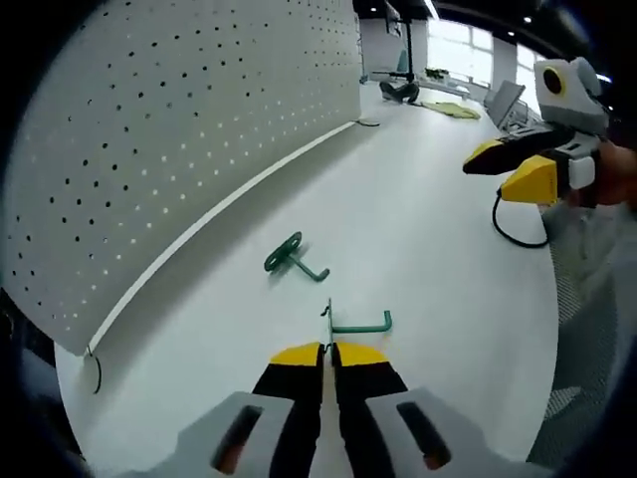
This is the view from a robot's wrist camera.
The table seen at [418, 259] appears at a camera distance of 0.17m.
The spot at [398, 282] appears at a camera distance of 0.16m.
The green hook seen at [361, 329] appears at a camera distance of 0.14m.
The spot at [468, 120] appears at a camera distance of 0.53m.
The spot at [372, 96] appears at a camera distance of 0.76m.
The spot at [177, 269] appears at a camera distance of 0.19m.
